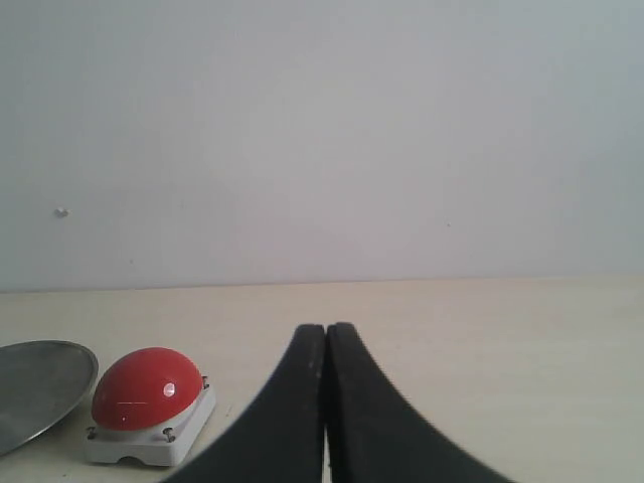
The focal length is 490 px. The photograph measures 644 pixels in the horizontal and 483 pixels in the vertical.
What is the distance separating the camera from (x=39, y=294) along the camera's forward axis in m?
0.739

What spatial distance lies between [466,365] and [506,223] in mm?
244

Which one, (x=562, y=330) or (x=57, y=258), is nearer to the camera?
(x=562, y=330)

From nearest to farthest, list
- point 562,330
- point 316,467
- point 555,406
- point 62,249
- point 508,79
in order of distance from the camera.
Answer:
point 316,467 → point 555,406 → point 562,330 → point 508,79 → point 62,249

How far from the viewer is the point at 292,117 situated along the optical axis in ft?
2.089

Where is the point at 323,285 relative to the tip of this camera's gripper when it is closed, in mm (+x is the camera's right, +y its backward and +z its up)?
(3, -582, -56)

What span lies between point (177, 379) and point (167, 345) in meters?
0.174

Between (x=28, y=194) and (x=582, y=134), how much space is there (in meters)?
0.738

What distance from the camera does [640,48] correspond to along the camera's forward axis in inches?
23.05

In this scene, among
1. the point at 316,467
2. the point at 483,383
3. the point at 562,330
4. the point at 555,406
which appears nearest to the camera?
the point at 316,467

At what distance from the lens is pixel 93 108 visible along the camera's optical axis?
0.648 meters

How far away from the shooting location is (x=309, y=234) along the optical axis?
692mm

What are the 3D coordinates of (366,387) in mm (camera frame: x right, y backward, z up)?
(8, -86, -29)

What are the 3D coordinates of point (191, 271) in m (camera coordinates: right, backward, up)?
(-0.187, -0.724, -0.072)

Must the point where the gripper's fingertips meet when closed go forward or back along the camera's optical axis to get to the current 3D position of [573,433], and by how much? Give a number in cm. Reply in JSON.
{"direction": "forward", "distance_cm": 28.4}

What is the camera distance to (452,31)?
591mm

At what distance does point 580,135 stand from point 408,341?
0.339 meters

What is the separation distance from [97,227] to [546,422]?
0.604 m

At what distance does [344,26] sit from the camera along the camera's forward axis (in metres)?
0.595

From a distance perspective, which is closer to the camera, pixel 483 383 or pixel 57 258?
pixel 483 383

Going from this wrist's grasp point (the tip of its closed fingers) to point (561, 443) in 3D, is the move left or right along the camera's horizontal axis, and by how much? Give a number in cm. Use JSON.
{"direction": "right", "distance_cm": 18.9}

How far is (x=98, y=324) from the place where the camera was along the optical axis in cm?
63.7

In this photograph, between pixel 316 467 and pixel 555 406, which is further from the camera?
pixel 555 406

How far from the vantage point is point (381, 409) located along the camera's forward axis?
3.13 inches

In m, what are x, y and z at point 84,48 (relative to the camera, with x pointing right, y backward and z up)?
(-0.294, -0.622, 0.215)

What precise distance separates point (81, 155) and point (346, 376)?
2.220ft

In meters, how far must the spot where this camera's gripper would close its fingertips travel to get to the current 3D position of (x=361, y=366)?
0.028
